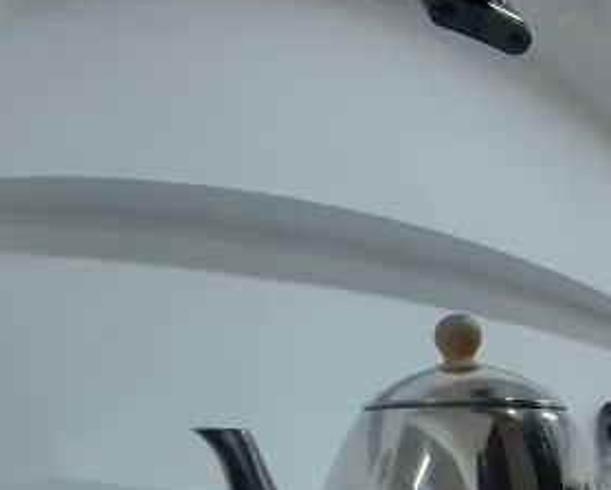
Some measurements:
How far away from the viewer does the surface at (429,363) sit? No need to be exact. approximately 908 mm
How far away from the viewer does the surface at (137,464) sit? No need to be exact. approximately 569 mm
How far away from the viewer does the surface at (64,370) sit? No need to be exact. approximately 623 mm
